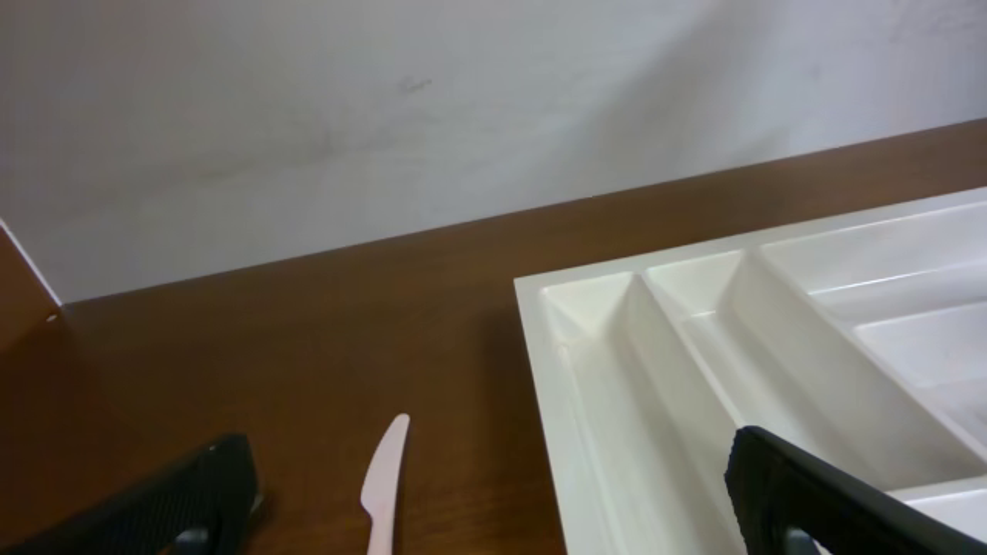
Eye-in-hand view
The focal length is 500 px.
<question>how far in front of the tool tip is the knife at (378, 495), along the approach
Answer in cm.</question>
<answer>14.0 cm ahead.</answer>
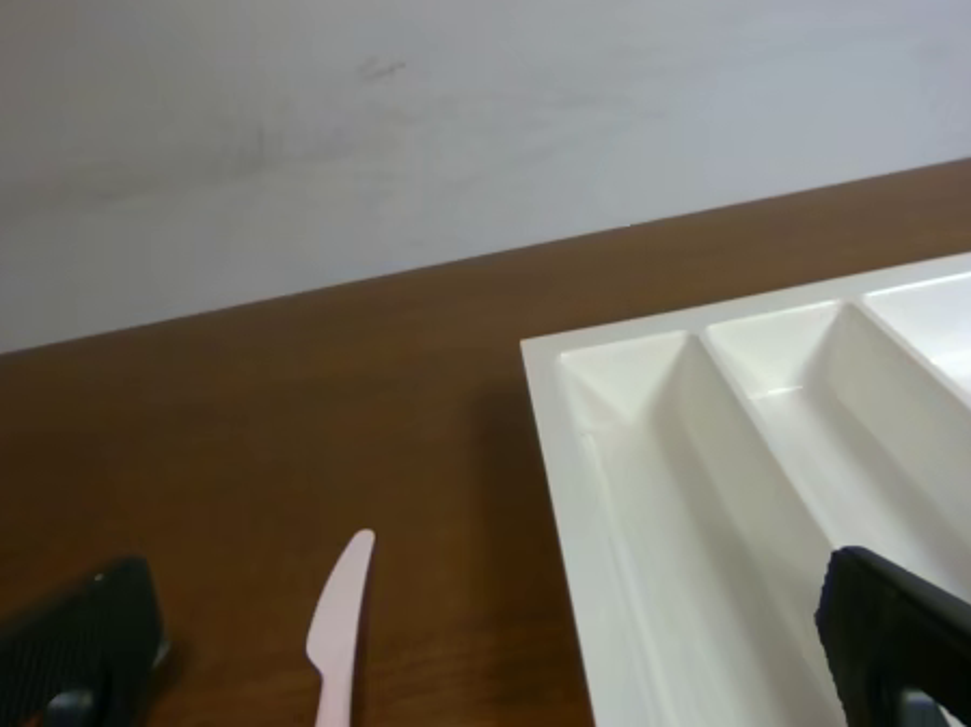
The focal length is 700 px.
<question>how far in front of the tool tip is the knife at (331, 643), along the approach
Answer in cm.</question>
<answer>14.0 cm ahead.</answer>
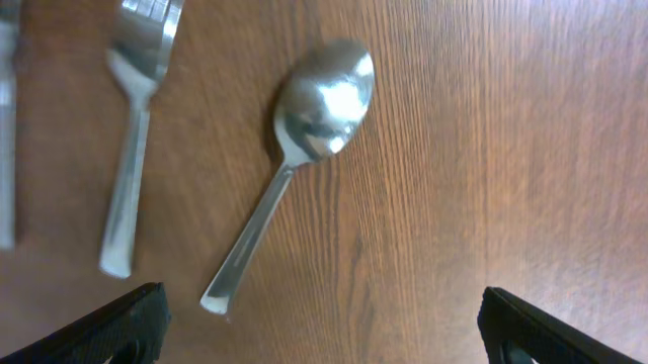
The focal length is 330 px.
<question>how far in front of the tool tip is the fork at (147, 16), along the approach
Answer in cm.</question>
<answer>10.6 cm ahead.</answer>
